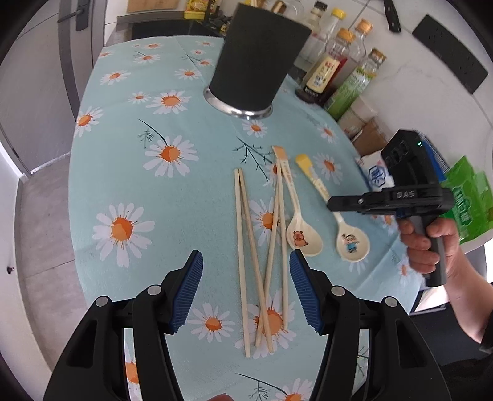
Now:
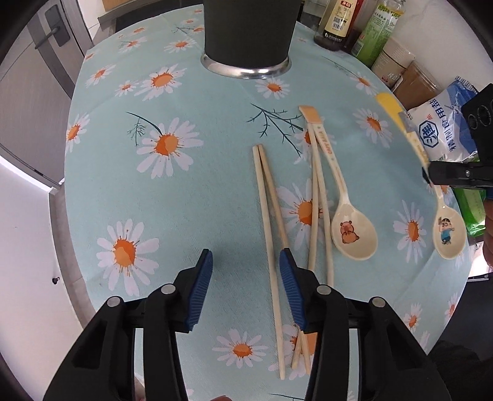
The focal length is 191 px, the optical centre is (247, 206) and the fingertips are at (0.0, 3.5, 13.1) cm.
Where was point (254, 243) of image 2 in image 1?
[228, 236]
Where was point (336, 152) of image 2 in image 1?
[295, 182]
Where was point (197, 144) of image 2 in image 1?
[193, 158]
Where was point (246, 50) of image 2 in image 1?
[240, 94]
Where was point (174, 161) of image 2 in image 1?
[175, 167]
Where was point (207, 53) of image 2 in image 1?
[210, 88]
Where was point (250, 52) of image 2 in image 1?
[243, 96]
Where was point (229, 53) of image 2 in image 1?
[227, 93]
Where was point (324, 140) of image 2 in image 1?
[287, 172]
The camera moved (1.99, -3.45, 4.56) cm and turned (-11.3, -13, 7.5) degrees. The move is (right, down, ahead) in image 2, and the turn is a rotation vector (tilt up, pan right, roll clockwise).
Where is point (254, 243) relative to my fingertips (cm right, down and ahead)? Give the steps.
Same point in image 1: (228, 236)
Lens distortion: small
With the camera's turn undone = (228, 236) rotated by (11.3, 13, -7.5) degrees = (273, 197)
Disparity in y = 197 - 243 = -46 px
Pixels from centre = 197 - 206 = -9 px
Depth = (focal length * move down - pixels from centre * move ahead) / disparity = (191 * (-3.45) - (-9) * 4.56) / (-46) = (-658.95 - (-41.04)) / (-46) = -617.91 / (-46) = 13.4 cm
Right of the camera = (x - centre x) * depth / focal length = (254 - 247) * 13.4 / 191 = 0.5 cm
Down from the camera = (y - centre y) * depth / focal length = (243 - 206) * 13.4 / 191 = 2.6 cm
From the fingertips = (right, down, depth) - fingertips = (0.5, 2.6, 13.4) - (0.0, 3.5, 13.1) = (0.5, -0.9, 0.3) cm
Between the fingers? maybe
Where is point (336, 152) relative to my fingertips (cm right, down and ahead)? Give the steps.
Same point in image 1: (295, 182)
Lens distortion: too large to triangulate
Depth by eye ≈ 16.3 cm
Right of the camera ≈ 8.5 cm
Down from the camera ≈ -5.1 cm
From the fingertips = (right, down, depth) - fingertips = (8.5, -5.1, 16.3) - (0.0, 3.5, 13.1) = (8.5, -8.6, 3.2) cm
Between the fingers? no
